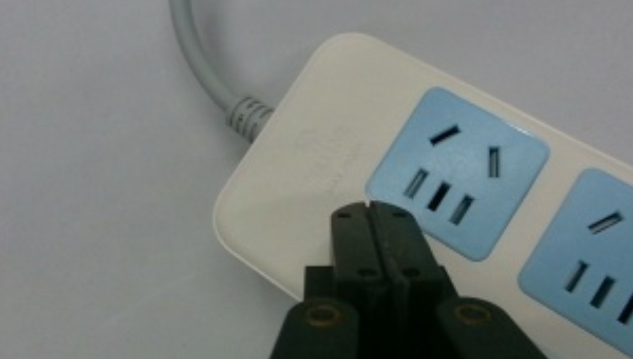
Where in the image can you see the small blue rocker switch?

I don't see the small blue rocker switch anywhere in the frame.

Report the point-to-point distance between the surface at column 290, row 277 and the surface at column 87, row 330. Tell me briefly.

About 85 mm.

